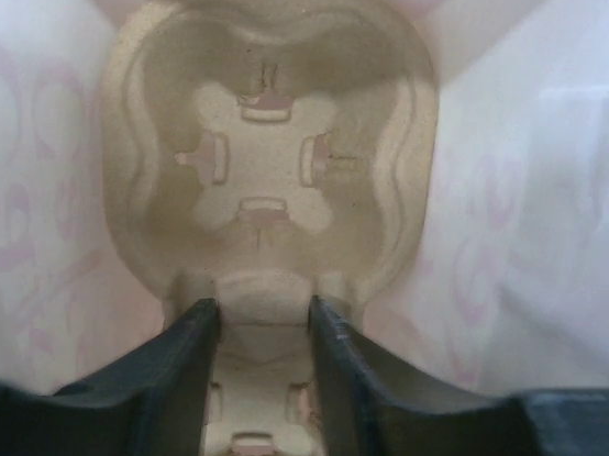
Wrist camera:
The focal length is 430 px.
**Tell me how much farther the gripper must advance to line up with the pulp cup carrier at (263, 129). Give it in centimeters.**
roughly 3.5 centimeters

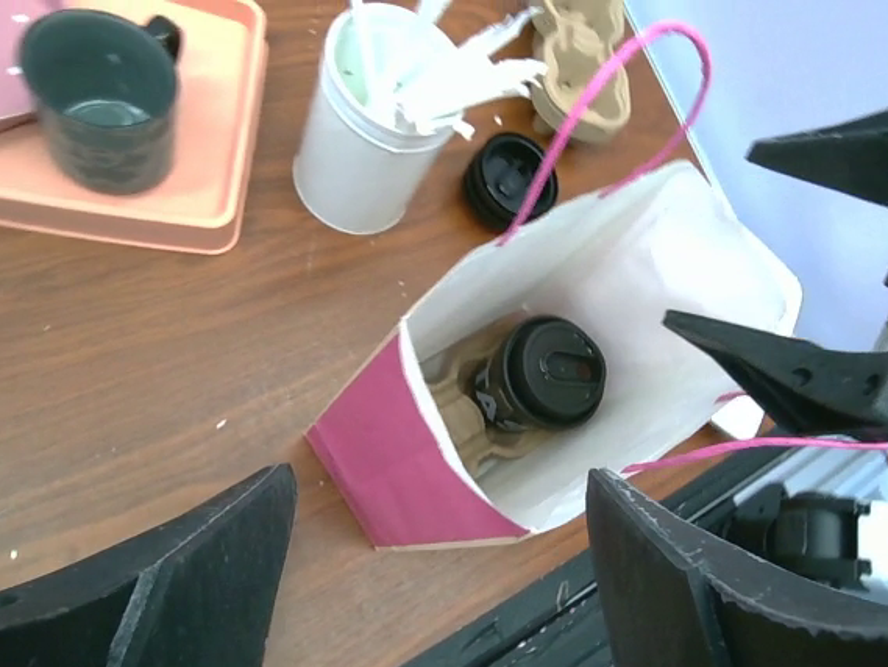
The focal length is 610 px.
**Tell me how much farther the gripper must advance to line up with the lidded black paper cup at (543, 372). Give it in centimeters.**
roughly 21.9 centimeters

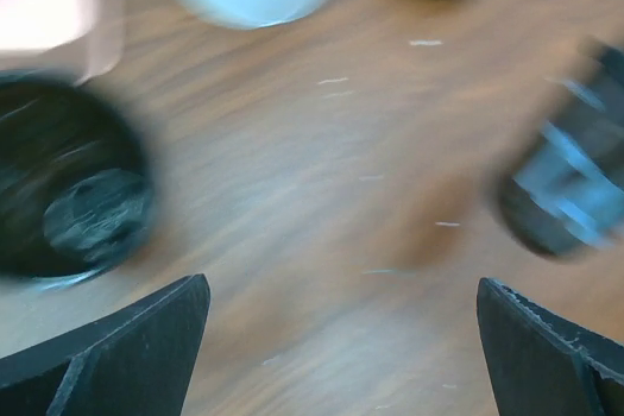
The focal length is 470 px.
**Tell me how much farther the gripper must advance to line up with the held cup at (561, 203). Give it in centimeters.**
roughly 7.2 centimeters

